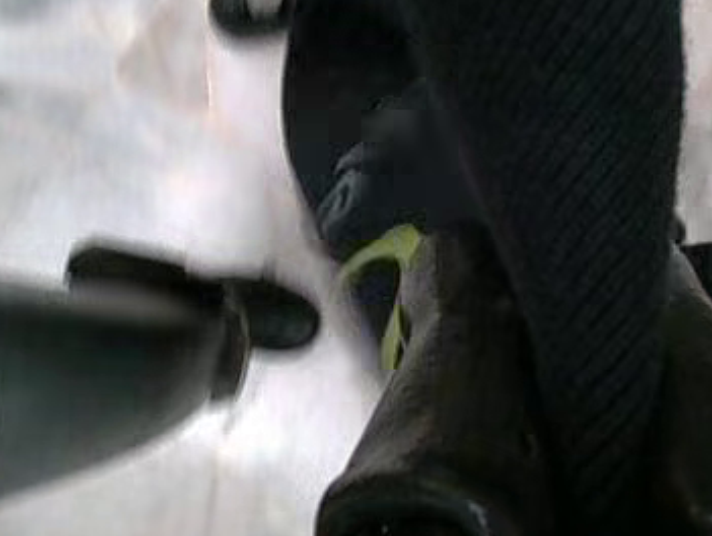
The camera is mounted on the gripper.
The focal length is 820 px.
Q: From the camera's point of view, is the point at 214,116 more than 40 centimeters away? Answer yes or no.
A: Yes
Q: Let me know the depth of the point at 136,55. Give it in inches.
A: 31.4 inches
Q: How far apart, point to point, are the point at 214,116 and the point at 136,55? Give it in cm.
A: 9.6 centimeters
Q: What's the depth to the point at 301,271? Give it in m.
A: 0.774 meters
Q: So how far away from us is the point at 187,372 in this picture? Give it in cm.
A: 40.3 centimeters
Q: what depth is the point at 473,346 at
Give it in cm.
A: 6.2 centimeters
